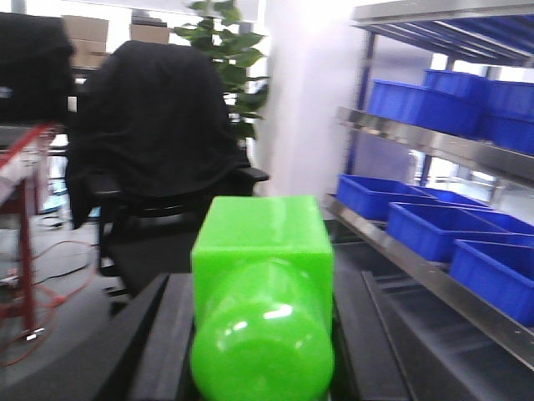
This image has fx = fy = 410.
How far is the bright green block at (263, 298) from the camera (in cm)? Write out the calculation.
Physical span ≈ 2.9 cm
Edges: (194, 298), (332, 298)
Apparent span = 332 - 194 = 138 px
Depth = focal length * physical span / apparent span = 410 * 2.9 / 138 = 8.6 cm
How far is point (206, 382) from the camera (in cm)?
7.6
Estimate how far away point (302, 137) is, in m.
2.380
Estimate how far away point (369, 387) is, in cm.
6.9
